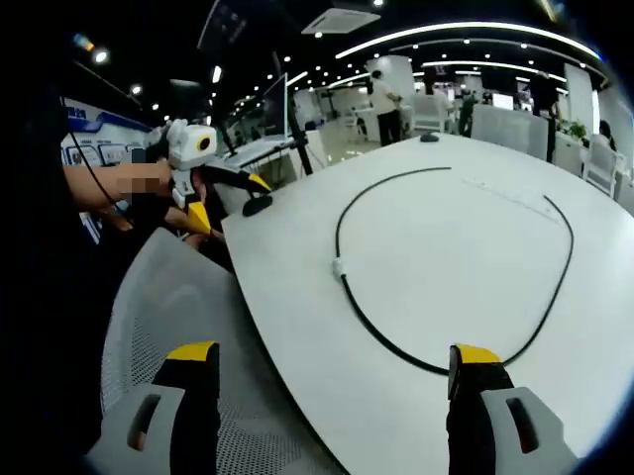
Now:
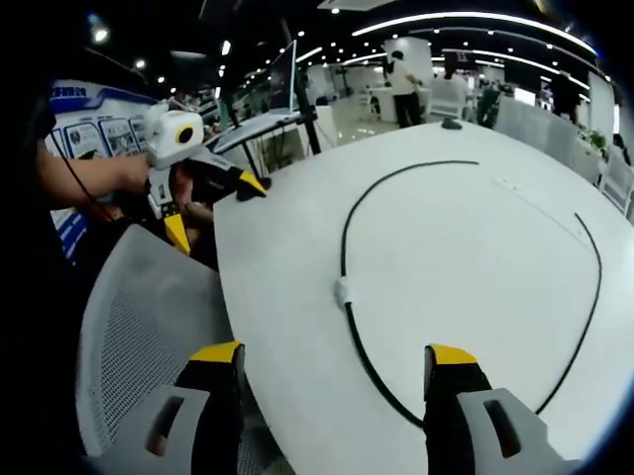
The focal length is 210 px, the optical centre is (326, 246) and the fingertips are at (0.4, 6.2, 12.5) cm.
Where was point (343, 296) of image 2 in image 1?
[339, 271]
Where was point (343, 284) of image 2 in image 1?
[338, 262]
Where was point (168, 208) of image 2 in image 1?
[191, 198]
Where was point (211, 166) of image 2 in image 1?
[223, 170]
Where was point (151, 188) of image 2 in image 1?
[175, 184]
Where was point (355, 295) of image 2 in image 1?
[348, 269]
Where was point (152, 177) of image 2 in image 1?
[175, 176]
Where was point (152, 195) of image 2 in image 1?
[176, 189]
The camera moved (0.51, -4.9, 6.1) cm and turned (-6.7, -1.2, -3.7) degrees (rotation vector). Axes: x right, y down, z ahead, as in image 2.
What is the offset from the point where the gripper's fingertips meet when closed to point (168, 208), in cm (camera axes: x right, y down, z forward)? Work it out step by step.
Match in image 1: (191, 198)
Lens distortion: too large to triangulate
Depth ≈ 17.3 cm
Right of the camera ≈ -16.6 cm
Down from the camera ≈ -4.0 cm
From the fingertips = (right, down, depth) − fingertips = (-16.6, -4.0, 17.3) − (0.4, 6.2, 12.5) = (-17.0, -10.2, 4.8) cm
Between the fingers? no
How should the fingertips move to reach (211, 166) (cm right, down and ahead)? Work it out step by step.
Match in image 1: (223, 170)
Lens distortion: too large to triangulate
Depth ≈ 24.0 cm
Right of the camera ≈ -15.7 cm
Down from the camera ≈ -10.9 cm
From the fingertips = (right, down, depth) − fingertips = (-15.7, -10.9, 24.0) − (0.4, 6.2, 12.5) = (-16.1, -17.1, 11.5) cm
Between the fingers? no
